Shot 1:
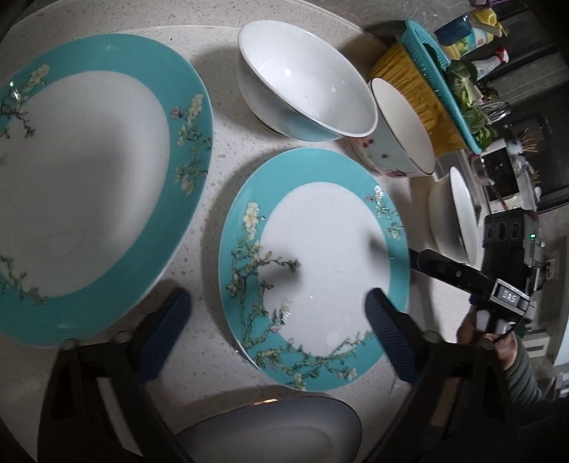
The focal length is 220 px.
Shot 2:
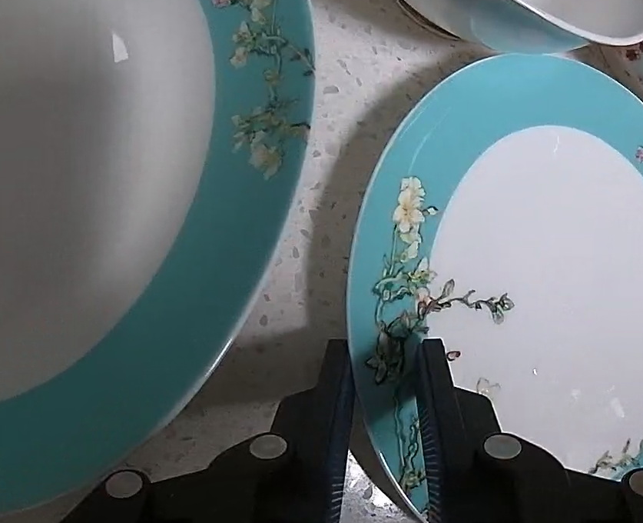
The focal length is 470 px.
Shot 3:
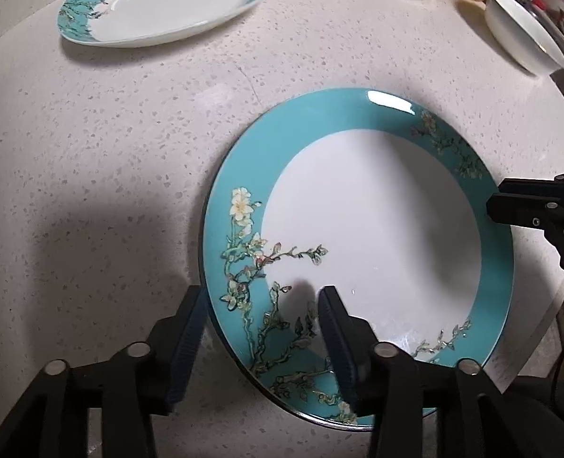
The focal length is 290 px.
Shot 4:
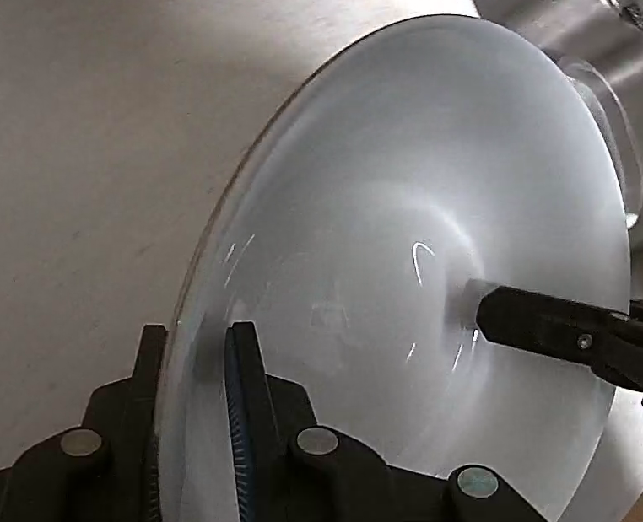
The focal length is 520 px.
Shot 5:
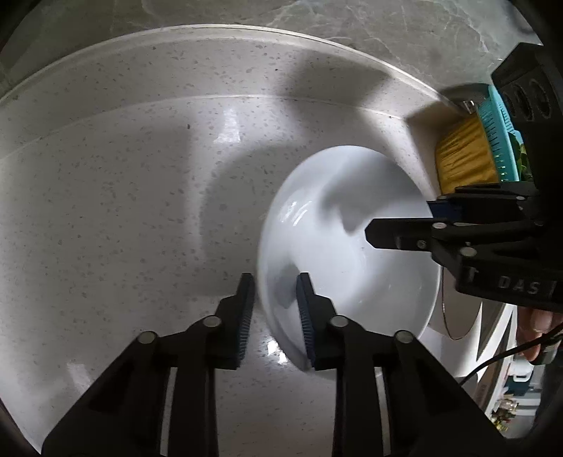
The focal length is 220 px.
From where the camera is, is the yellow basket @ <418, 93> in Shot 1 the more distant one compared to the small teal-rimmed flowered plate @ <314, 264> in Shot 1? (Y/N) Y
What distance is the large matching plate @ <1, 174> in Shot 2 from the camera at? 9.9 centimeters
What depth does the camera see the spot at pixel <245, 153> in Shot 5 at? 15.9 centimeters
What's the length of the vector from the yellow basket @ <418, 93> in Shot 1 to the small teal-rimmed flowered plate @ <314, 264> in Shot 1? 33.6 centimeters
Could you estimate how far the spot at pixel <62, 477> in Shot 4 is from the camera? 6.2 centimeters
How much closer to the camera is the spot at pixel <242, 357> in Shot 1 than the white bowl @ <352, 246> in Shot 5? 4.4 centimeters
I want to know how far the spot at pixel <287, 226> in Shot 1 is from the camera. 14.2 centimeters
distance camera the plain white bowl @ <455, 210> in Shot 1 25.2 centimeters
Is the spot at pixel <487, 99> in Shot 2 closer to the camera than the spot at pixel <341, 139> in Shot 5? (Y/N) Y
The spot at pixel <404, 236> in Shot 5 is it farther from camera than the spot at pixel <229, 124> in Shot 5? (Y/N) N
